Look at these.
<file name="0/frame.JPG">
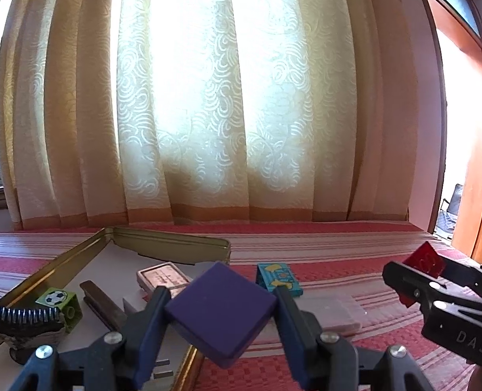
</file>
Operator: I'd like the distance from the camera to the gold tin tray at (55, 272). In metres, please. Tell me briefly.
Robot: Close to 0.212 m.
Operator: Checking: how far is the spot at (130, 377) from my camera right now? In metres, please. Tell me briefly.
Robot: Around 0.052 m.
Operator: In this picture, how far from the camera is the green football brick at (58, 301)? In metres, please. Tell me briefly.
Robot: Close to 0.167 m.
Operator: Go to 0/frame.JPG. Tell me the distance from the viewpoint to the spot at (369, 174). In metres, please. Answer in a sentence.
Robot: It's about 0.544 m away.
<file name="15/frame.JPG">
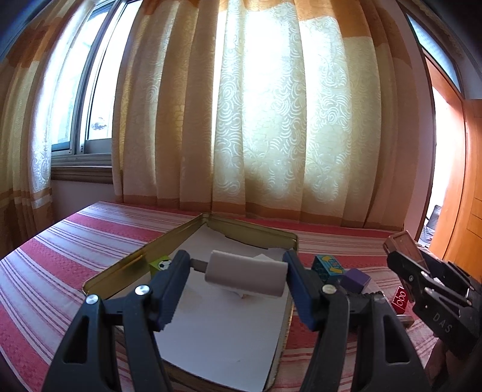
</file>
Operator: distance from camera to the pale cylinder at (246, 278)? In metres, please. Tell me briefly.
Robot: Depth: 0.098 m.
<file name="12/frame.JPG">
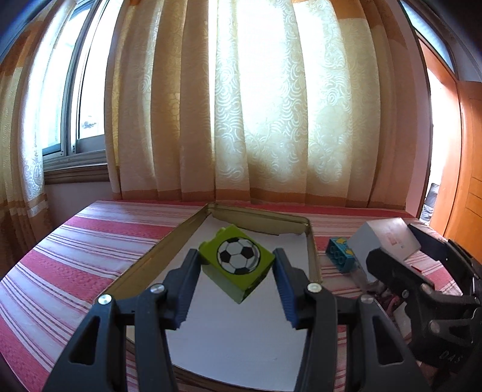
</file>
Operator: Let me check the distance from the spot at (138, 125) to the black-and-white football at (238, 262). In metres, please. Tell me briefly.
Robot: Roughly 0.445 m in a straight line.
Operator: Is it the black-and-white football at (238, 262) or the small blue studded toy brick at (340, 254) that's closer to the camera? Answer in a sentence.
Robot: It's the black-and-white football.
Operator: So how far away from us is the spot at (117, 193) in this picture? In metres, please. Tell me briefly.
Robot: 0.478 m or so.
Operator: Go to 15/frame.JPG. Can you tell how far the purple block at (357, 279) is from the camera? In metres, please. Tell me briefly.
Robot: Maybe 0.203 m.
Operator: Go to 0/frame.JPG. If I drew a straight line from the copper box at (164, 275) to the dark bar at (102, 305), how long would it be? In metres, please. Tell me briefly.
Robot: ~0.070 m
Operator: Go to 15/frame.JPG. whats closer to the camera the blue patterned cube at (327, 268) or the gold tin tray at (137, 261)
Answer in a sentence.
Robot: The gold tin tray is nearer.
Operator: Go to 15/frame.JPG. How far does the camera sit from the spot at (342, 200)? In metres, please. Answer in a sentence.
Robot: The depth is 0.494 m.
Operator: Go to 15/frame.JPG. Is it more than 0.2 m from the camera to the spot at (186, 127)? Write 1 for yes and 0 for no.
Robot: 1
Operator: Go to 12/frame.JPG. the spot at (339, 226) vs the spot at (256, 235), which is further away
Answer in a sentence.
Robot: I think the spot at (339, 226).
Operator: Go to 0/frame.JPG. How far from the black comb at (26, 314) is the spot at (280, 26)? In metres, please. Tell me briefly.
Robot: Just about 0.591 m.
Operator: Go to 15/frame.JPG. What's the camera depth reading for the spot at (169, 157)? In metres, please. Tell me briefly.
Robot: Roughly 0.456 m.
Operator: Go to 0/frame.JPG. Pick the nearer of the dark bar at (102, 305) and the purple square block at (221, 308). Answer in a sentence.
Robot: Pretty sure it's the purple square block.
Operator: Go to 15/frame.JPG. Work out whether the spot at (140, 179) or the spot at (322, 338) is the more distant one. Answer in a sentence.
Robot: The spot at (140, 179) lies farther out.
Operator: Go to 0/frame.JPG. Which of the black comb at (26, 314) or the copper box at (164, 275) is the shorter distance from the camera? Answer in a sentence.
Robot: That's the black comb.
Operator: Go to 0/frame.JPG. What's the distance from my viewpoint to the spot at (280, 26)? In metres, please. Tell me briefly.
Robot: 0.405 m.
